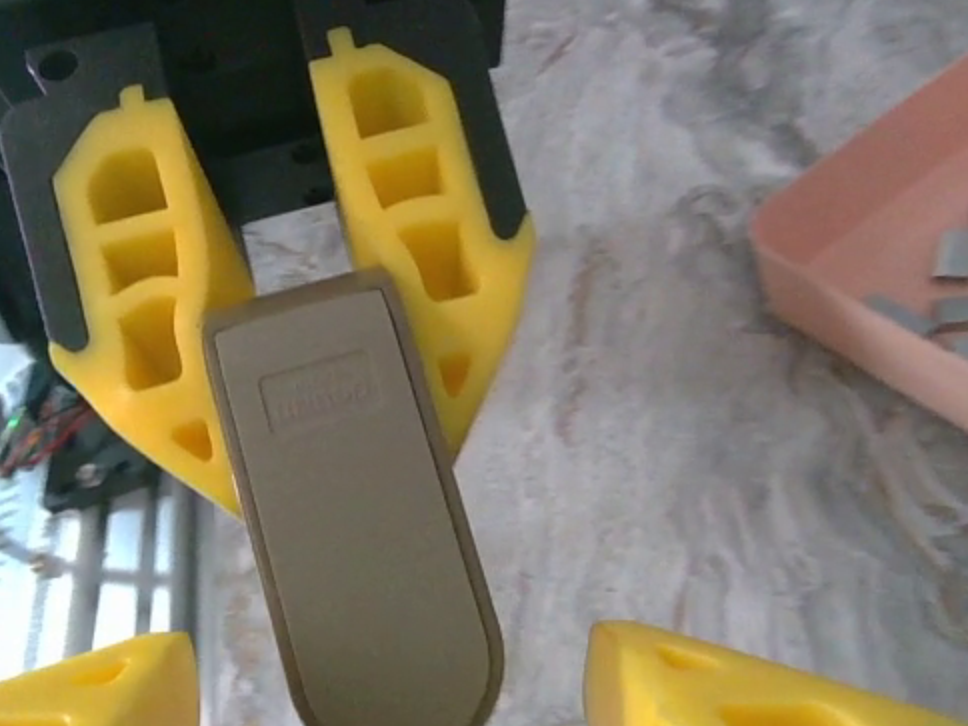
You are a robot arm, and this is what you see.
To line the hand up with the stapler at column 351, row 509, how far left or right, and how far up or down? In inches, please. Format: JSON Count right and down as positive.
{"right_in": -0.2, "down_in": -0.6}
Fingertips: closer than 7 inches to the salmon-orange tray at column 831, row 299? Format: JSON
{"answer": false}
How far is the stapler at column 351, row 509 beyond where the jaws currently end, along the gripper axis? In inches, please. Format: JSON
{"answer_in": 0.5}
